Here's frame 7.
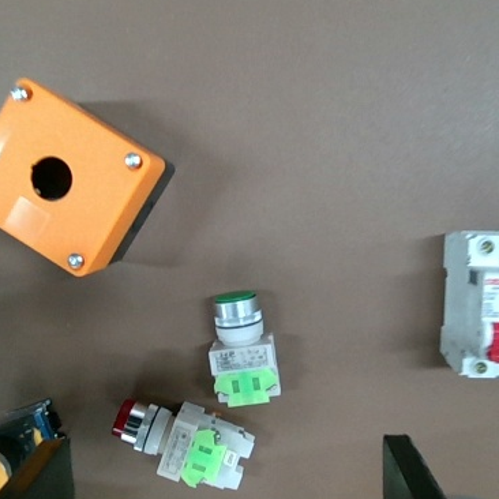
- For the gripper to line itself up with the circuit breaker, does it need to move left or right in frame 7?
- Right.
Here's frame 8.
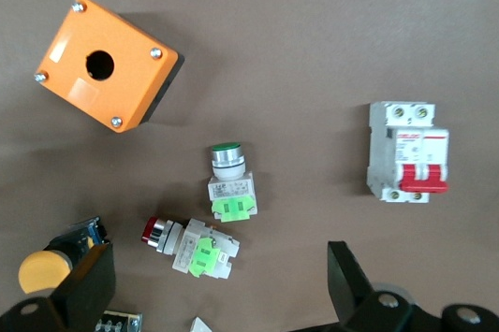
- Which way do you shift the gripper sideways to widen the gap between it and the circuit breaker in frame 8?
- Left.
